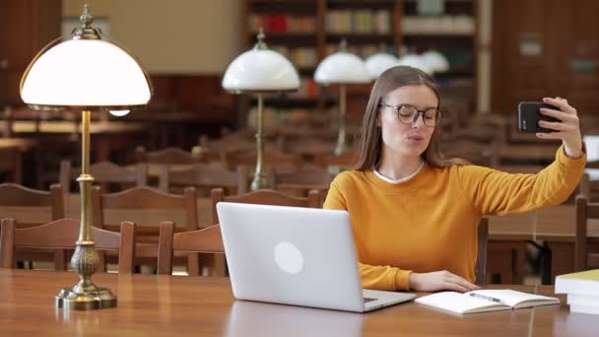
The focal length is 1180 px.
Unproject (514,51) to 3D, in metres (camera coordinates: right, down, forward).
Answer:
(2.69, -1.46, 14.80)

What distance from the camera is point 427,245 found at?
2.83 meters

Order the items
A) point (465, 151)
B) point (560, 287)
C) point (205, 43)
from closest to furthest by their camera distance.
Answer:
point (560, 287) → point (465, 151) → point (205, 43)

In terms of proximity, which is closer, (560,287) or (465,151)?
(560,287)

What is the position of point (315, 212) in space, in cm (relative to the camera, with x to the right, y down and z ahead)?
(3, 9, 239)

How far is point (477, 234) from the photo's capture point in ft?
9.89

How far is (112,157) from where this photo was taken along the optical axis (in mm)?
11469

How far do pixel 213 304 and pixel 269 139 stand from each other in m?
7.33

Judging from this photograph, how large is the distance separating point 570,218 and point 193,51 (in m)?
10.5

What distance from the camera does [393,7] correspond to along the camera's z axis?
47.2 feet

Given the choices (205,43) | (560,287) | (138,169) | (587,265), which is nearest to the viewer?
(560,287)

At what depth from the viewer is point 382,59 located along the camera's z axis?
8.85m

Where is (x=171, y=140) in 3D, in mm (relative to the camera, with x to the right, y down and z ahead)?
(-1462, -322, 13562)

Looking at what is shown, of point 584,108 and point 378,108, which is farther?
point 584,108

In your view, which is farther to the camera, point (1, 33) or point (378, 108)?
point (1, 33)

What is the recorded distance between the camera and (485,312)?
247 cm

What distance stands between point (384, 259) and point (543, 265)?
173cm

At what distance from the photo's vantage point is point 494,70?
48.5 ft

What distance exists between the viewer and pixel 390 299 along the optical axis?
8.43 feet

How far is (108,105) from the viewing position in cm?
249

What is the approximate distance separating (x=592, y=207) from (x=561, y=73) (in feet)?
37.2

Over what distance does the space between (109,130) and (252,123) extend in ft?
12.7

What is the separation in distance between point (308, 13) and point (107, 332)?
41.3 feet
